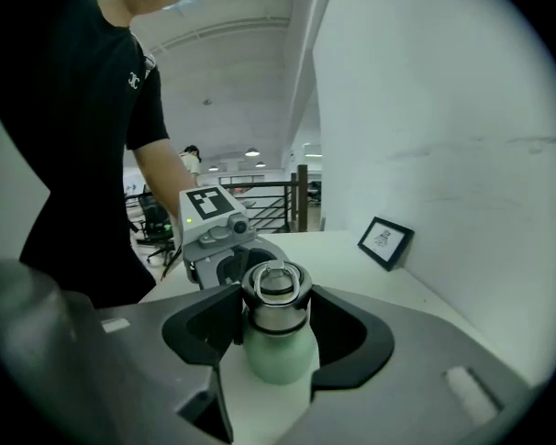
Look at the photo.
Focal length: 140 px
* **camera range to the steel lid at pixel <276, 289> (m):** 0.086
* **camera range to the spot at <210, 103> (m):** 2.520
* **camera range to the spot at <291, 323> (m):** 0.081
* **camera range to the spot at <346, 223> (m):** 0.596
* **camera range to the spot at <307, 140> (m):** 3.781
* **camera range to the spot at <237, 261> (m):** 0.179
